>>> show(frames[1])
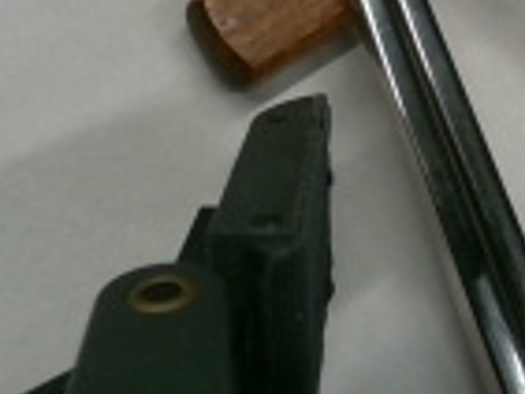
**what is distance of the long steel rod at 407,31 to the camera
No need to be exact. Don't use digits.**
One hundred twenty-two millimetres.

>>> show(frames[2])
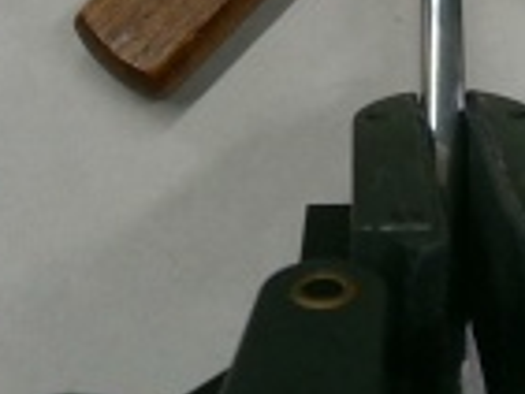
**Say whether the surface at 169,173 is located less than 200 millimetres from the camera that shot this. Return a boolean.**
True

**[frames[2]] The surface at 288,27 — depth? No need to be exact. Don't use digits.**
One hundred seventeen millimetres.

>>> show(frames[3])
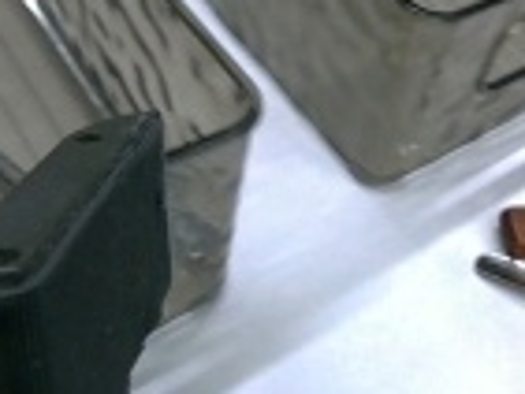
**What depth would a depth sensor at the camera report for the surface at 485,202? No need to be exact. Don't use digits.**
Two hundred sixty-six millimetres.

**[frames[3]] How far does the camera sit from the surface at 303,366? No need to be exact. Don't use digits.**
Two hundred twenty-eight millimetres.

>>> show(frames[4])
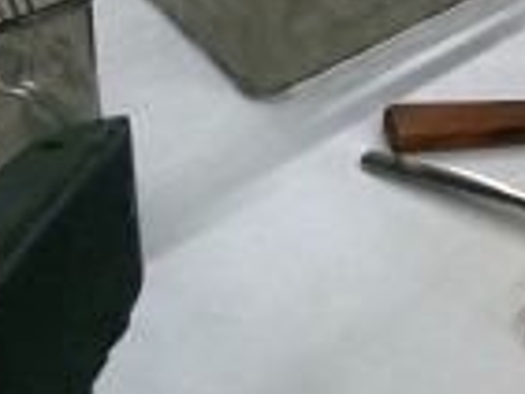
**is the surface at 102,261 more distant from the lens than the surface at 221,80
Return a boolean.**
False

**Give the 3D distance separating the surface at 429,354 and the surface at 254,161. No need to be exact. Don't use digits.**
Eighty-two millimetres.

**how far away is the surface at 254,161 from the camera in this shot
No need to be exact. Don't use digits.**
Two hundred fifty-nine millimetres.

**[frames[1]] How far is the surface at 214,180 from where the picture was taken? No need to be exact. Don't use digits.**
One hundred twenty-five millimetres.

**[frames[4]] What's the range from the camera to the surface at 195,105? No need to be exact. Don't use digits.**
Two hundred seventy-three millimetres.

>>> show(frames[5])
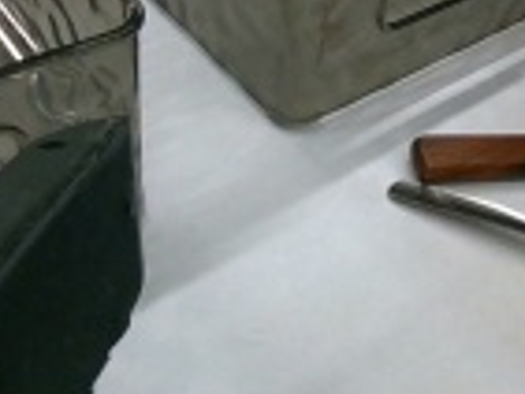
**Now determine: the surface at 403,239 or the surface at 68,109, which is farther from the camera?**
The surface at 403,239.

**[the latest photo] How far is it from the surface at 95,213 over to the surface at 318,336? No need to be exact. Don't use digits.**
One hundred fifty-two millimetres.

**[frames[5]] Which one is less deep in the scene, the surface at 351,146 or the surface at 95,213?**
The surface at 95,213.

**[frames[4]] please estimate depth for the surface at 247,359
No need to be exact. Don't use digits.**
Two hundred eighteen millimetres.

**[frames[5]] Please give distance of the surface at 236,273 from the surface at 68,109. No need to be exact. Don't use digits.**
Seventy-two millimetres.

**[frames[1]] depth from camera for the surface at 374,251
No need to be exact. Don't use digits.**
One hundred twenty-six millimetres.

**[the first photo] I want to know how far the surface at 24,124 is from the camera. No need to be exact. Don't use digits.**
One hundred twenty-two millimetres.

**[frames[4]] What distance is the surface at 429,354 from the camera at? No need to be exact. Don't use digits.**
Two hundred nineteen millimetres.

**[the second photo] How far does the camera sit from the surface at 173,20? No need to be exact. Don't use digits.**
One hundred eight millimetres.

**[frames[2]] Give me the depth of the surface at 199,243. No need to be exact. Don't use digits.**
One hundred thirteen millimetres.

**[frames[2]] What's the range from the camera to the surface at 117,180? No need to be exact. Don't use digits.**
One hundred fifteen millimetres.

